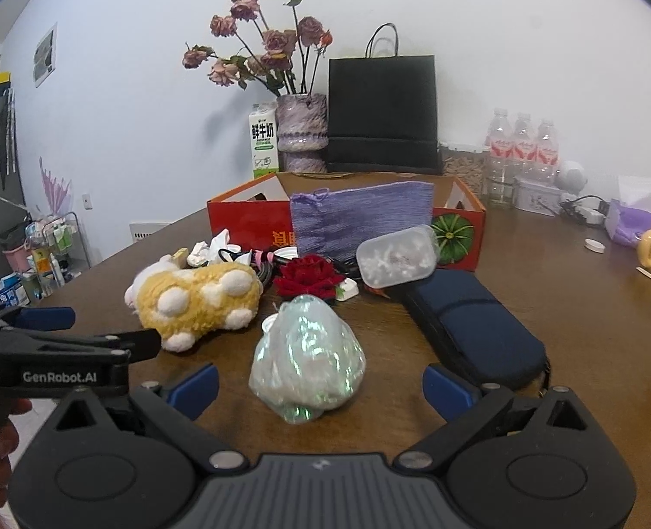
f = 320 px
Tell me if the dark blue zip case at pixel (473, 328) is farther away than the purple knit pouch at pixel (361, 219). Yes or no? No.
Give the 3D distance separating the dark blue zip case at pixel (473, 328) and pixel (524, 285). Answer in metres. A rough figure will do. 0.16
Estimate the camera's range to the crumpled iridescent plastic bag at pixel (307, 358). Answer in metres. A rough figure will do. 0.15
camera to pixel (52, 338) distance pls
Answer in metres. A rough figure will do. 0.11
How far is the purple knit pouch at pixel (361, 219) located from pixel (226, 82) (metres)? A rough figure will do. 0.58
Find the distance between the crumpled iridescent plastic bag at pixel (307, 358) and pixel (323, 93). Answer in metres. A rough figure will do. 0.82
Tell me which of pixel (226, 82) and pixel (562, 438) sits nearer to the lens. pixel (562, 438)
